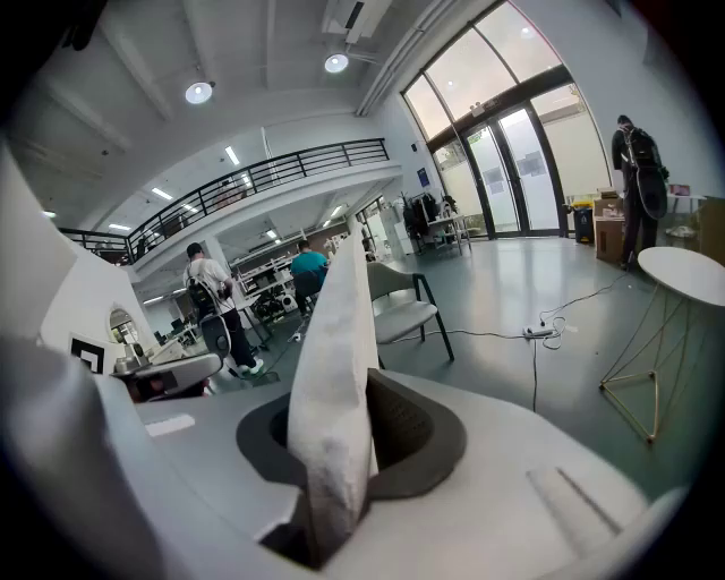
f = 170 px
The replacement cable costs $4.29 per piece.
### What is the true 3D distance from the chair at 402,306 to the spot at 475,179? Answer in metres.
3.68 meters

### Work out how far the spot at 315,276 is from the spot at 475,145. Answer in metres.
4.11 meters

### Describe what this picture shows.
A fisheye view from a gripper shows a bright workshop with several people, a chair, a small round white table, tall glass doors and a power strip with cables on the floor.

### Pick the farther one: the chair at 402,306 or the spot at 475,145.
the spot at 475,145

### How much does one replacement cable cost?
$4.29

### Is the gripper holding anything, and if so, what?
No clear object is being held

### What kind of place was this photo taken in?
It is a large indoor workspace with a high ceiling, a smooth grey-green floor and an upper level with a railing.

